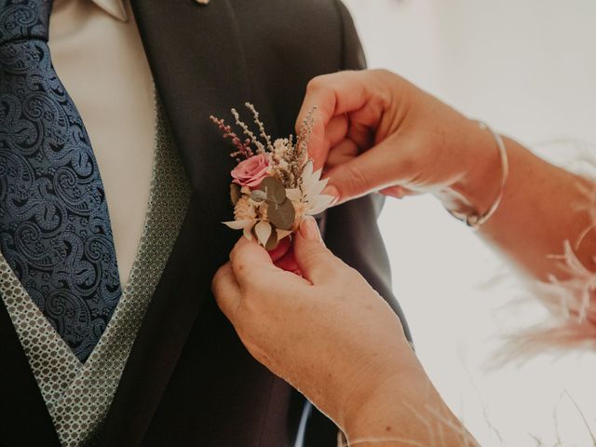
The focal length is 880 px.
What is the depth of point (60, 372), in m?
0.517
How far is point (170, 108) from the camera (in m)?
0.537
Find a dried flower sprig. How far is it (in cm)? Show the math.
Location: (272, 181)
Edge pixels: (251, 104), (281, 238)
Size in pixels = √((281 - 251)² + (238 - 104)²) = 137 px
True size ≈ 8.0 cm
Distance = focal length · true size / size in pixels = 880 · 8.0 / 137 = 51.4 cm
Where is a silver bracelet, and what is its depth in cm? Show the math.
Location: (504, 177)
Edge pixels: (479, 227), (500, 135)
Size in pixels = √((500 - 479)² + (227 - 135)²) = 94 px
True size ≈ 6.7 cm
Distance = focal length · true size / size in pixels = 880 · 6.7 / 94 = 62.7 cm
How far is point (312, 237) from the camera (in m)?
0.518
